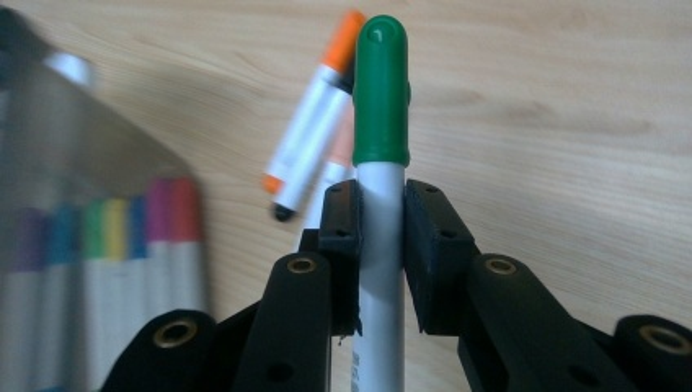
> what is distance of pixel (120,87) to the camera
Its depth is about 31 centimetres.
> What's the distance to the green-capped marker near (380,123) from the camera position?
That's 9 centimetres.
> What's the distance from my viewpoint to pixel (196,231)?
That's 23 centimetres.
> Along the viewing direction, how far away is pixel (44,307)?
Its depth is about 24 centimetres.
> What's the distance between the green-capped marker near (380,123) and pixel (115,252)?
They're about 22 centimetres apart.
> Pixel (367,194) to pixel (325,25), how far?
About 21 centimetres apart.
> Can you tell how far pixel (115,252) is from the camera?
About 24 centimetres from the camera.
> Taking 56 centimetres as the threshold, is pixel (325,25) beyond it from the camera? Yes or no?
no
